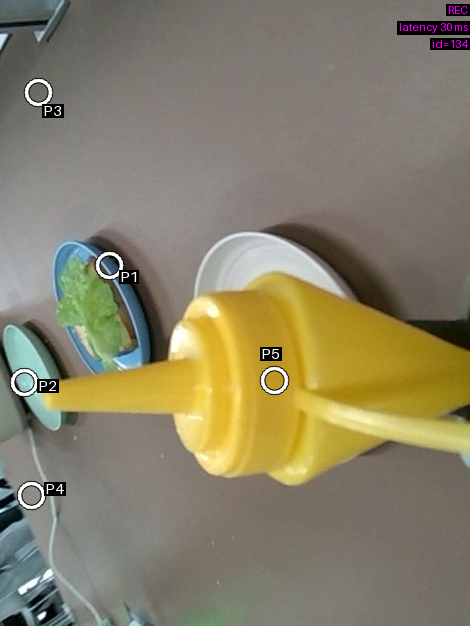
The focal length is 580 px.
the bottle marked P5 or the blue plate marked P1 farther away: blue plate
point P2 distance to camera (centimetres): 105.3
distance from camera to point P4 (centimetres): 146.3
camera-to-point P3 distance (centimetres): 65.5
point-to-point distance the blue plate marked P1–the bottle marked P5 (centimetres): 54.5
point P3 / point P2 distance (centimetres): 57.4
